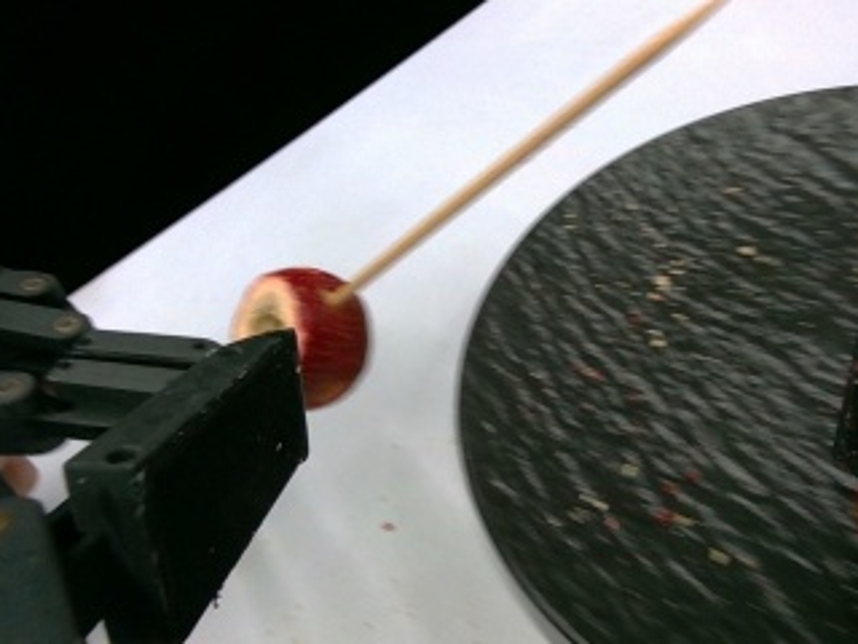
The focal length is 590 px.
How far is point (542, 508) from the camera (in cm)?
15.3
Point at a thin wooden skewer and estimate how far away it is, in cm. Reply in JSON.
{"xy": [644, 55], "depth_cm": 31.9}
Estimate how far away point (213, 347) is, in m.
0.141
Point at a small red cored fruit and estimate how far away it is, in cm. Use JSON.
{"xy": [285, 301], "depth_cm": 11.5}
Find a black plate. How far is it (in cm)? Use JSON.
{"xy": [837, 210], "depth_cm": 18.8}
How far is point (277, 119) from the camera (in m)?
0.715
